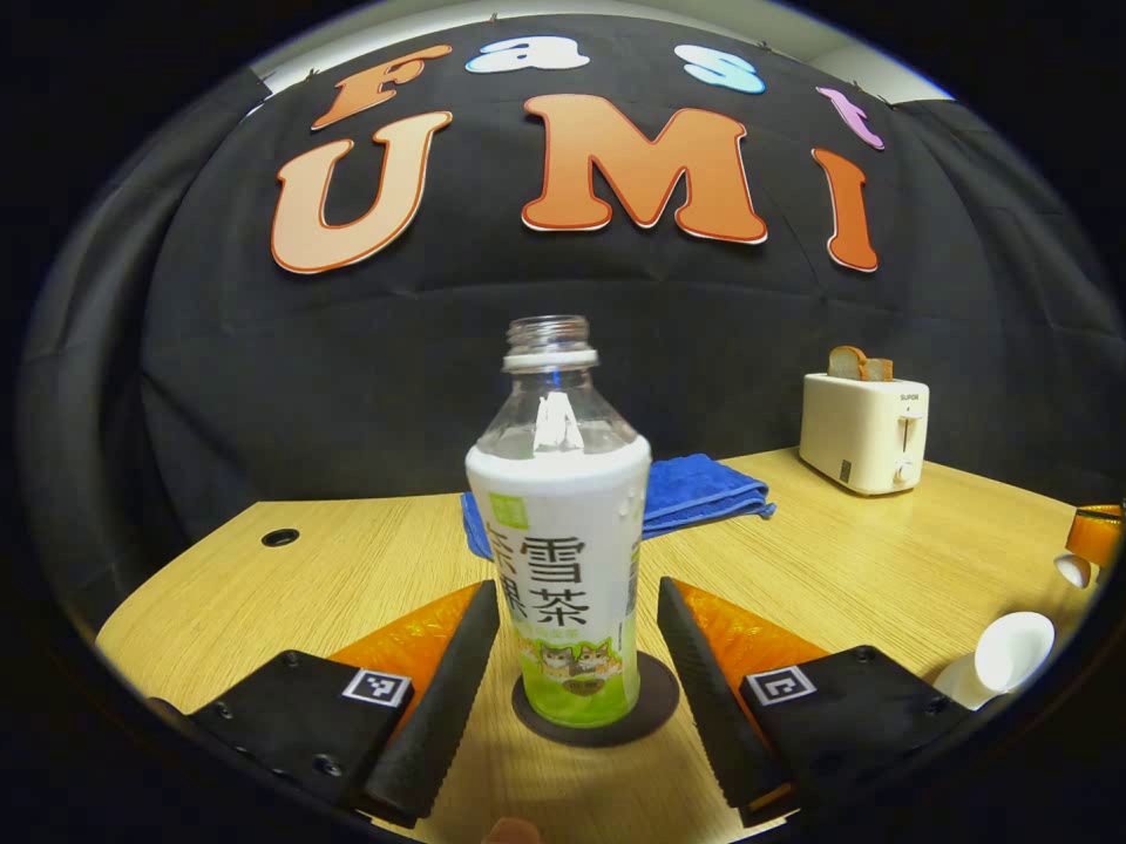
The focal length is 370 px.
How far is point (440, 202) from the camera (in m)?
0.409
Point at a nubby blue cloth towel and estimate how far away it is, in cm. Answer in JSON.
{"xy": [701, 490], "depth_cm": 41.7}
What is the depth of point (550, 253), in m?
0.456
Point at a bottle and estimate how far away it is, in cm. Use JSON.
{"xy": [556, 461], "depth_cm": 9.8}
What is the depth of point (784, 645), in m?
0.085
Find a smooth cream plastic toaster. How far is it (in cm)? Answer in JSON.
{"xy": [863, 429], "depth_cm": 39.4}
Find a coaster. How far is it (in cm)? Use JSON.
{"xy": [655, 707], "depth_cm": 14.1}
